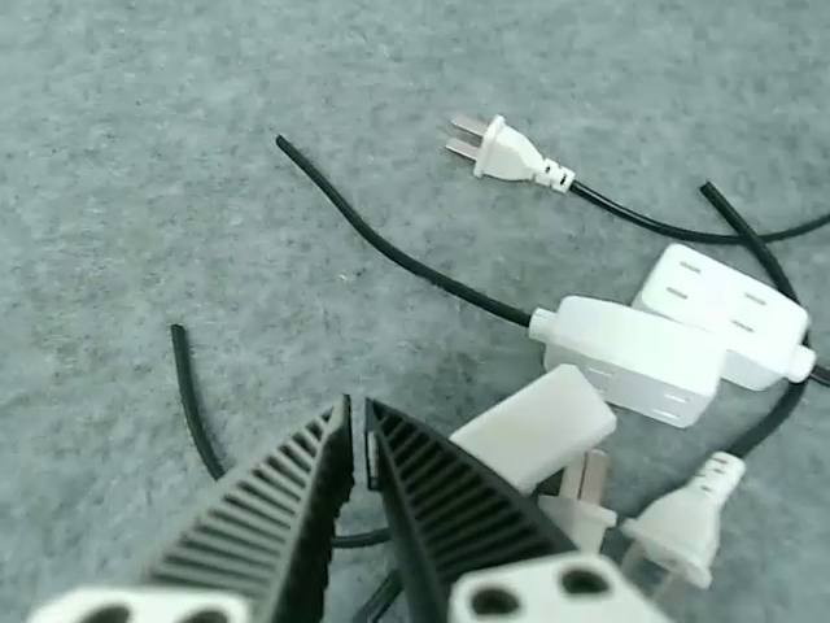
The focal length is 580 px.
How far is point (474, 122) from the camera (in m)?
0.24
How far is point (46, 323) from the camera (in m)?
0.21
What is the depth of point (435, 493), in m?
0.09
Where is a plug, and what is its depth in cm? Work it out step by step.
Pixel: (502, 155)
Edge pixels: (506, 179), (516, 130)
Span in the image = sqrt((516 - 506)^2 + (179 - 130)^2) = 50 px
True span: about 2.0 cm
Depth = focal length * true span / span in the image = 580 * 2.0 / 50 = 23.2 cm
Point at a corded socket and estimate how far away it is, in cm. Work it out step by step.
Pixel: (690, 288)
Edge pixels: (652, 273), (810, 372)
Span in the image = sqrt((810 - 652)^2 + (372 - 273)^2) = 186 px
True span: about 5.8 cm
Depth = focal length * true span / span in the image = 580 * 5.8 / 186 = 18.1 cm
